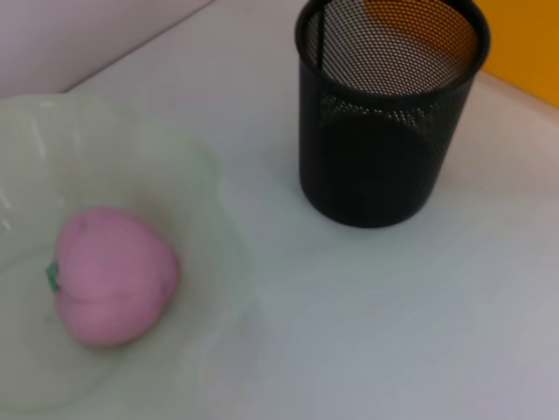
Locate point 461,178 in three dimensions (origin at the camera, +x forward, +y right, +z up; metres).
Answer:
(0.314, 0.110, 0.020)

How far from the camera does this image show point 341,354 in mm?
262

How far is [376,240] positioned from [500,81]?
149 millimetres

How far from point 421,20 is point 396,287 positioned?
0.14 meters

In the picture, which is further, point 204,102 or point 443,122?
point 204,102

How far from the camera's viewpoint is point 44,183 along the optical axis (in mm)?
298

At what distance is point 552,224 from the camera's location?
0.29 meters

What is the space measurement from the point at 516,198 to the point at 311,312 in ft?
0.45

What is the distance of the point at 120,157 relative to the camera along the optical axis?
0.28 meters

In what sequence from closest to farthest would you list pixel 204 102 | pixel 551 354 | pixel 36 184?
pixel 551 354
pixel 36 184
pixel 204 102

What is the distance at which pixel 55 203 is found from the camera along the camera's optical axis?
30.4 cm

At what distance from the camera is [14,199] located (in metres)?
0.30

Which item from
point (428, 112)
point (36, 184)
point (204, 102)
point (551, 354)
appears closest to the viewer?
point (428, 112)

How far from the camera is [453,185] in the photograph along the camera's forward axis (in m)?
0.31

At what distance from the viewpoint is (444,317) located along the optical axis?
27.0cm

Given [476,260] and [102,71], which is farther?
[102,71]

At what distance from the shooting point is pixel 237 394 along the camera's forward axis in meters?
0.26

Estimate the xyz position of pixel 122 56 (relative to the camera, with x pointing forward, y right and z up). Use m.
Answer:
(0.380, -0.107, 0.111)

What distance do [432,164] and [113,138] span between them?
166 millimetres

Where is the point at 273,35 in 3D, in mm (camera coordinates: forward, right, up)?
(385, 0, 127)

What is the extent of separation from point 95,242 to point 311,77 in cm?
12.0

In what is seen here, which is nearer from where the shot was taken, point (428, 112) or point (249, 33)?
point (428, 112)

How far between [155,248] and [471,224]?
17.2cm
